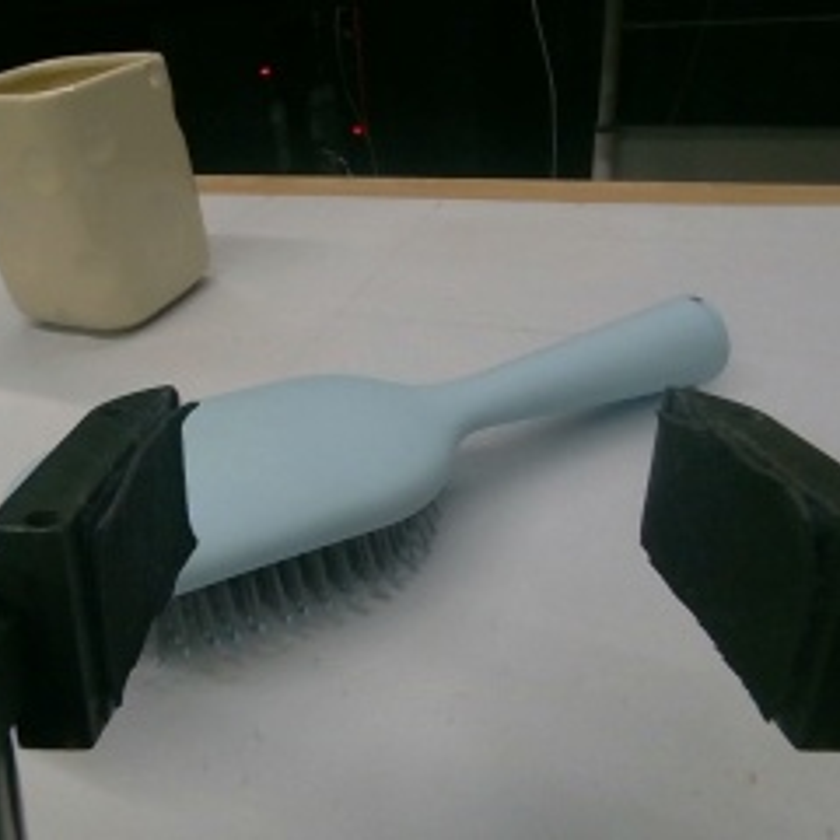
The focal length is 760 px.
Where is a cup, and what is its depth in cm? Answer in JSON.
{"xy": [75, 187], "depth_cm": 30.5}
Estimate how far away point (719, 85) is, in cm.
136.5
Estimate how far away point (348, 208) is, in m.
0.45
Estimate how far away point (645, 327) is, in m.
0.24
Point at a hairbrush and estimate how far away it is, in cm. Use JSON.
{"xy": [383, 449], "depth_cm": 19.3}
